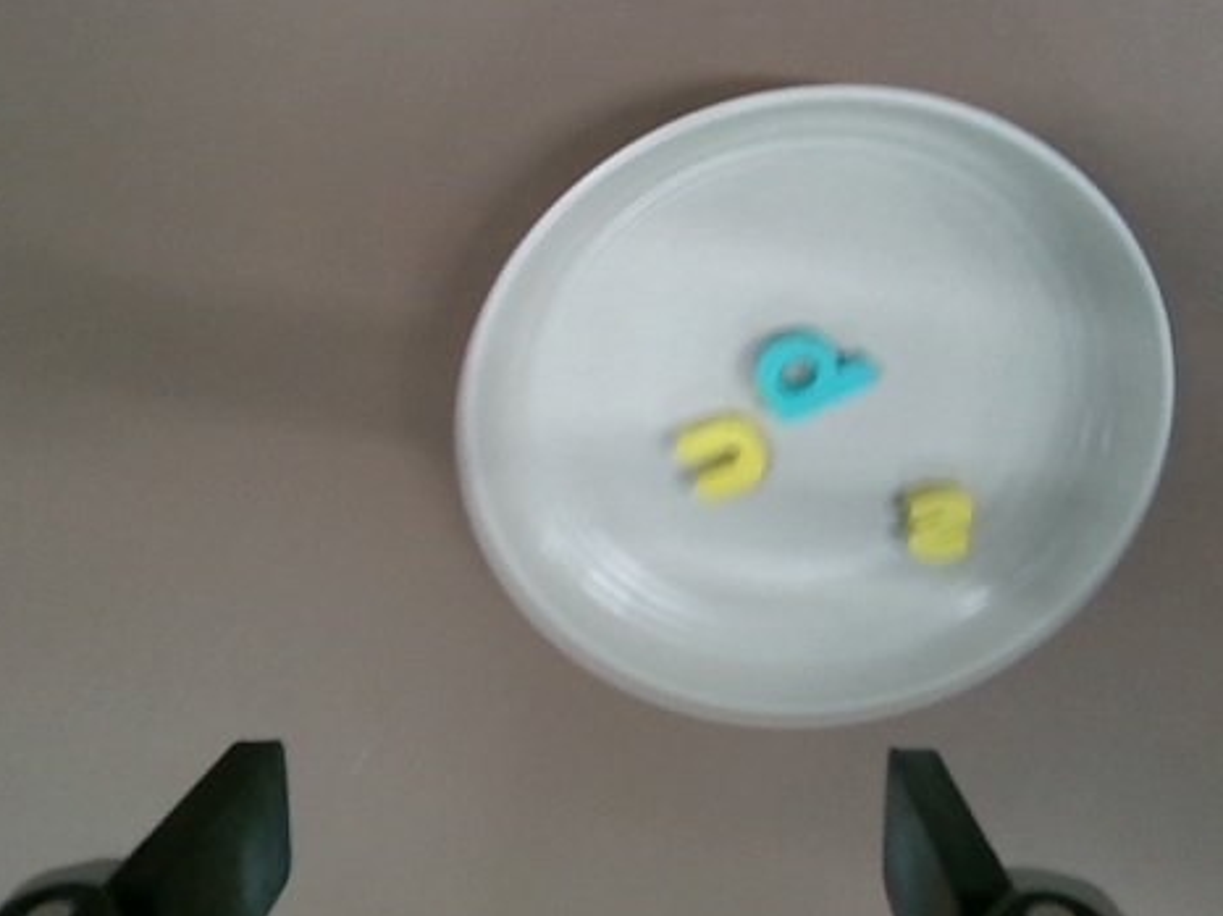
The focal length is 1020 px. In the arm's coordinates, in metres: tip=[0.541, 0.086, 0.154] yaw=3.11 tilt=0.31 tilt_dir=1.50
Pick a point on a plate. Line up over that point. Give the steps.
Plate: pixel (817, 395)
Going straight down, the gripper lands at: (625, 395)
Error right in the picture ~ 0.056 m
Error up in the picture ~ 0.002 m
Picture right, in the arm's axes = (cos(yaw), sin(yaw)) = (cos(3.11), sin(3.11)) = (-1.000, 0.032)
Picture up, in the arm's axes = (-sin(yaw), cos(yaw)) = (-0.032, -1.000)
Move = error right * picture right + error up * picture up = 0.056 * (-1.000, 0.032) + 0.002 * (-0.032, -1.000) = (-0.056, 0.000) m
Target = tip + move = (0.541, 0.086) + (-0.056, 0.000) = (0.485, 0.086) m
Distance to move = sqrt((-0.056)**2 + 0.000**2) = 0.056 m
Lined up before moving (within 0.02 m)? 0.056 >= 0.02, so no
